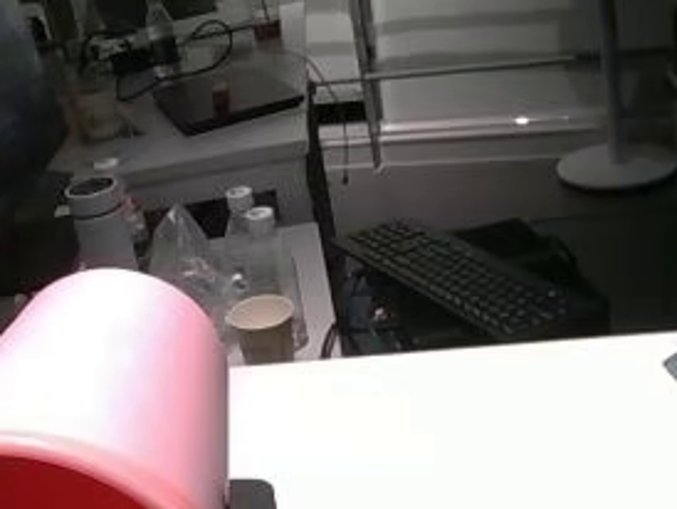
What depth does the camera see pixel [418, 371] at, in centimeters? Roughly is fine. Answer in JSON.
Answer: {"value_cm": 77}
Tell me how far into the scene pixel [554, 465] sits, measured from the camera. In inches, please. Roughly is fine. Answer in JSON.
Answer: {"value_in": 26}
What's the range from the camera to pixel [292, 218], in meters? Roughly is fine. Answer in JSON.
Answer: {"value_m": 1.59}
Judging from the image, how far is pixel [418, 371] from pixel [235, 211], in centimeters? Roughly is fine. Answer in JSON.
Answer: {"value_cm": 45}
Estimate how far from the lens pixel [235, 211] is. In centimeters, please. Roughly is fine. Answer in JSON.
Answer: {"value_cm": 116}
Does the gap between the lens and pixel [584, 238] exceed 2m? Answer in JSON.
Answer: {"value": true}
